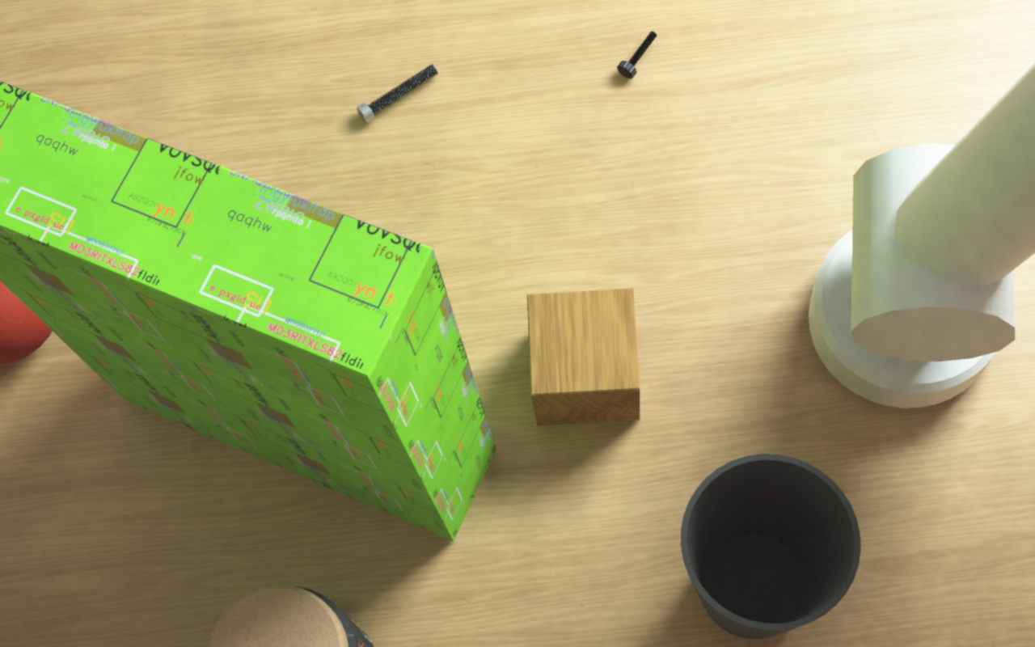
farthest of the box at 243,311 and the cube at 583,357 ... the cube
breadth of the cube at 583,357 ... 2.2 in
measured depth of the bolt at 629,65 ... 36.4 in
